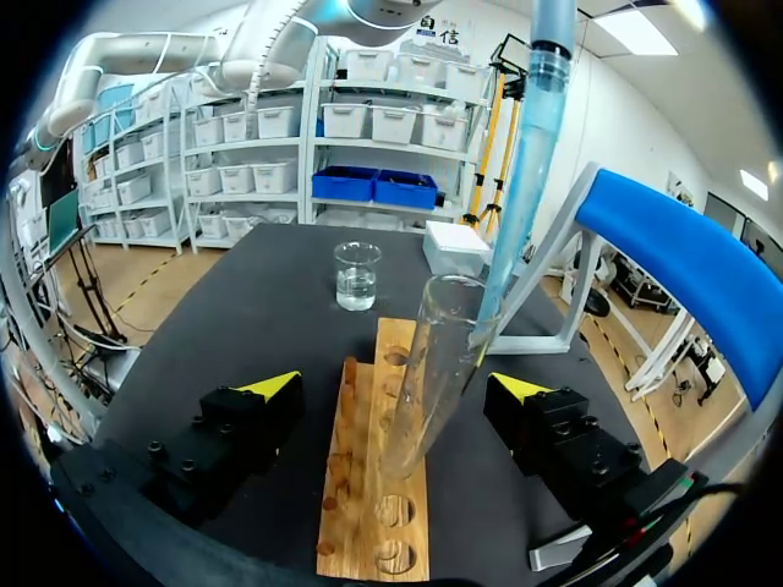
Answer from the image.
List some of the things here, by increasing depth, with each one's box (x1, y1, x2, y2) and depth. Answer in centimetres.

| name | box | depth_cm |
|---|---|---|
| glass beaker | [334, 242, 382, 311] | 34.3 |
| white plastic box | [423, 221, 489, 278] | 45.3 |
| white storage bin | [398, 54, 444, 87] | 121.7 |
| white storage bin | [445, 62, 489, 102] | 124.7 |
| white storage bin | [195, 117, 224, 147] | 134.7 |
| white storage bin | [323, 104, 368, 138] | 135.6 |
| white storage bin | [372, 106, 418, 144] | 136.6 |
| white storage bin | [223, 113, 258, 143] | 137.1 |
| white storage bin | [257, 106, 301, 139] | 139.6 |
| white storage bin | [422, 113, 467, 152] | 140.1 |
| white storage bin | [186, 168, 221, 197] | 152.2 |
| white storage bin | [219, 165, 253, 194] | 157.8 |
| blue storage bin | [312, 166, 379, 202] | 158.0 |
| white storage bin | [251, 160, 297, 194] | 158.5 |
| blue storage bin | [374, 170, 438, 209] | 159.9 |

